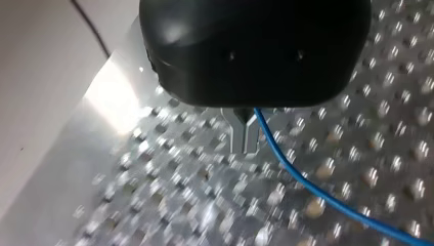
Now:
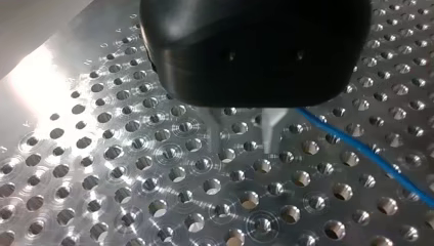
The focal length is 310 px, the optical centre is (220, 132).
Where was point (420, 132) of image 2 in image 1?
out of view
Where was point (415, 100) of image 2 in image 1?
out of view
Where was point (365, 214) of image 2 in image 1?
out of view
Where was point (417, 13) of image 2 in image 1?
out of view
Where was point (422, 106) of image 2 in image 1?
out of view
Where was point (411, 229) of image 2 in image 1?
out of view
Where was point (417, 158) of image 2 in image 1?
out of view
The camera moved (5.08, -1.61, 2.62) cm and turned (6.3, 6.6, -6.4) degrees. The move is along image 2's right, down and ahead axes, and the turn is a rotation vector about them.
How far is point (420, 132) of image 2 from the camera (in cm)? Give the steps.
Match in image 1: out of view, so can't triangulate
Depth ≈ 17.0 cm
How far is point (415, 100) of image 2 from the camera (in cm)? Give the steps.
Match in image 1: out of view, so can't triangulate
Depth ≈ 18.3 cm
